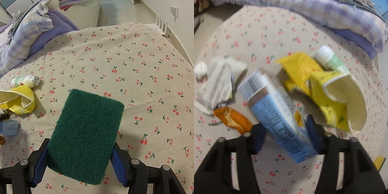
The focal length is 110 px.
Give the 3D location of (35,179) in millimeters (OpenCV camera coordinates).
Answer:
(-38, 52, 49)

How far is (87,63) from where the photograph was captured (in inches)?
10.81

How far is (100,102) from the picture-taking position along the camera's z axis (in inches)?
4.16

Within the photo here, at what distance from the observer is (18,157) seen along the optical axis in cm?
18.8

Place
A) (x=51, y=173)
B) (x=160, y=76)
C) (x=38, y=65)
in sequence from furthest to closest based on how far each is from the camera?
(x=38, y=65)
(x=160, y=76)
(x=51, y=173)

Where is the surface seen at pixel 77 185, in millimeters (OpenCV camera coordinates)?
(-27, 149, 146)

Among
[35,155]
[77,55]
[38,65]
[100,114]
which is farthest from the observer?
[38,65]

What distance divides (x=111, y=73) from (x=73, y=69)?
97mm

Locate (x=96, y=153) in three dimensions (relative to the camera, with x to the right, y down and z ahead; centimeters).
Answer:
(0.1, 4.9, 8.8)

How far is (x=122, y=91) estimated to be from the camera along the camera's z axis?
217mm

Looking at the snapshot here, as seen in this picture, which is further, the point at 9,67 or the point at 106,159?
the point at 9,67

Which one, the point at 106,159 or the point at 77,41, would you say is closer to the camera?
the point at 106,159

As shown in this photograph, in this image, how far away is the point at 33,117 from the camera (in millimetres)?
231

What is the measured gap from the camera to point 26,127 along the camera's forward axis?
223 mm

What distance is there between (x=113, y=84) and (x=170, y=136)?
14.8cm

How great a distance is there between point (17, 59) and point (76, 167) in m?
0.448

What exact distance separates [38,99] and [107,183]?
0.244m

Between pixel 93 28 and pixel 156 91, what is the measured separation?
0.869 ft

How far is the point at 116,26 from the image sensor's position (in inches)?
11.99

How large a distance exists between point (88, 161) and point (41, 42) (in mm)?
415

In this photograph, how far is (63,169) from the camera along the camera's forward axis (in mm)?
81

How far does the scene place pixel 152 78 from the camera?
0.218 meters

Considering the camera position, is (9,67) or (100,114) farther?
(9,67)
